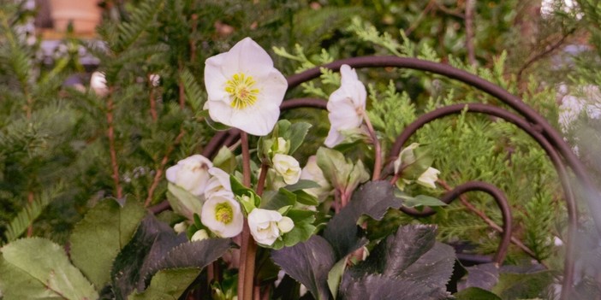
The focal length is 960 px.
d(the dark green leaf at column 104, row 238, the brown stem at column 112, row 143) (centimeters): 23
